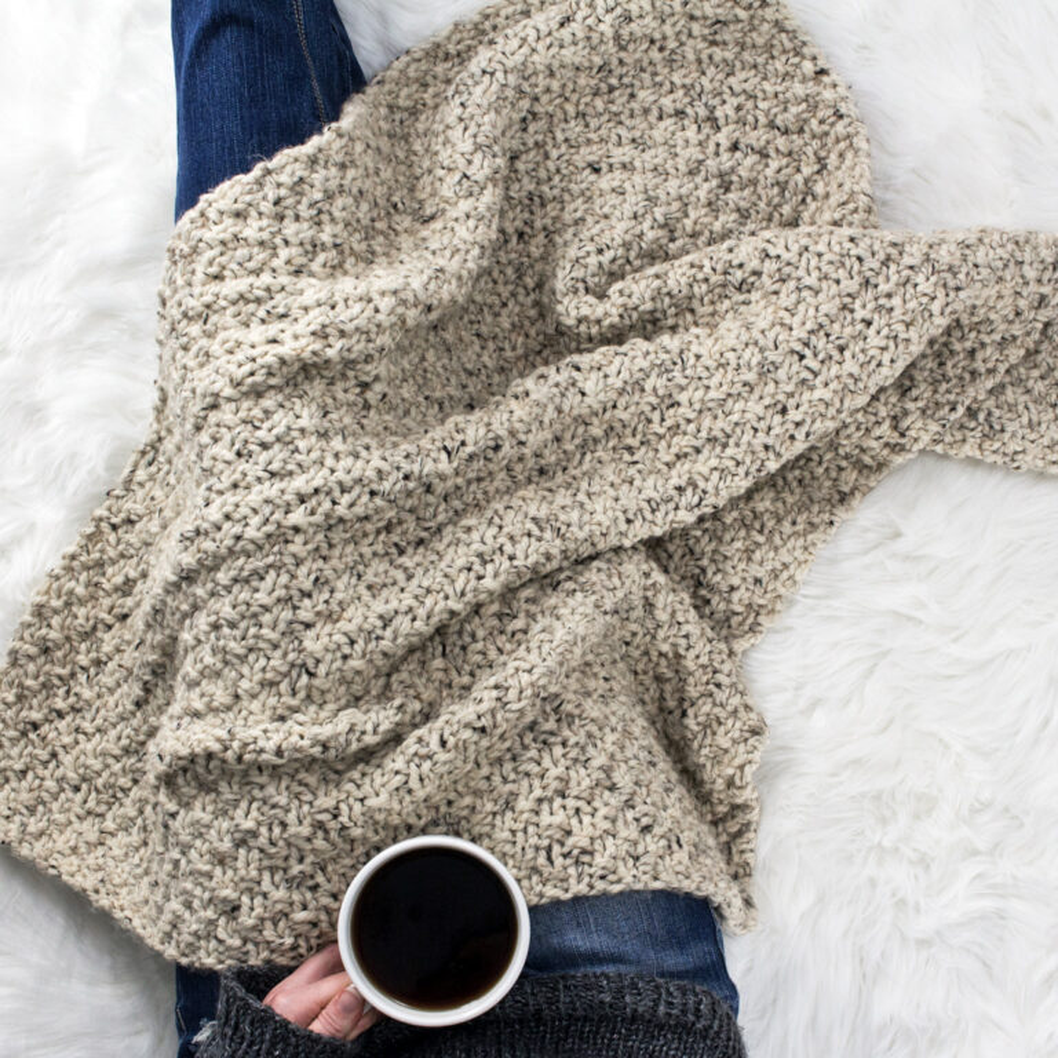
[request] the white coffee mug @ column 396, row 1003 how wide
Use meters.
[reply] 0.090 meters
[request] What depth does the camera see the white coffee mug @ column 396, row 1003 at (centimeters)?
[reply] 74.1 centimeters
